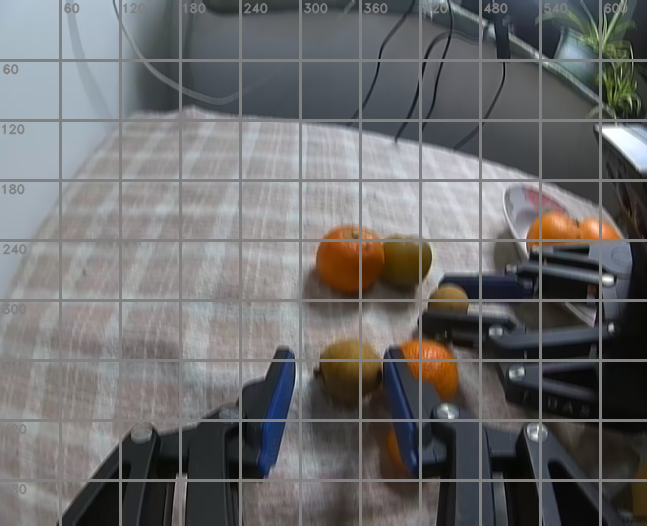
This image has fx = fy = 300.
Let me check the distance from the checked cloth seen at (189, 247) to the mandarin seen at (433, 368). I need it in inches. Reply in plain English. Measured point to point, the checked cloth seen at (189, 247) and the mandarin seen at (433, 368) are 6.0 inches apart.
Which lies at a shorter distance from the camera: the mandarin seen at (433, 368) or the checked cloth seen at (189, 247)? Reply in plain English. Out of the mandarin seen at (433, 368) and the checked cloth seen at (189, 247), closest to the camera is the mandarin.
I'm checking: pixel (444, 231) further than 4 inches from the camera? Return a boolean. True
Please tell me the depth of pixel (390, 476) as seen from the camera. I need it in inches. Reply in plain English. In camera coordinates, pixel (390, 476) has a depth of 4.3 inches.
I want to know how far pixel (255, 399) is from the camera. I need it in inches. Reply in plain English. Measured from the camera, pixel (255, 399) is 3.4 inches away.
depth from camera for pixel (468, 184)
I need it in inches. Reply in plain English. Pixel (468, 184) sits 11.8 inches from the camera.
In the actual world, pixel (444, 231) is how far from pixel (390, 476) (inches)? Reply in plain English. The actual distance between pixel (444, 231) and pixel (390, 476) is close to 7.4 inches.
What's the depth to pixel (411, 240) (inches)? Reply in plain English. The depth at pixel (411, 240) is 7.0 inches.
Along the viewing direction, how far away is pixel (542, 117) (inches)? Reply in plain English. The estimated depth of pixel (542, 117) from the camera is 16.4 inches.
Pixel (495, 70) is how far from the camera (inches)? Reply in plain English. The distance from the camera to pixel (495, 70) is 14.4 inches.
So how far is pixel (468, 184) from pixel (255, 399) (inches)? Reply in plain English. In the real scene, pixel (468, 184) and pixel (255, 399) are separated by 12.1 inches, point to point.
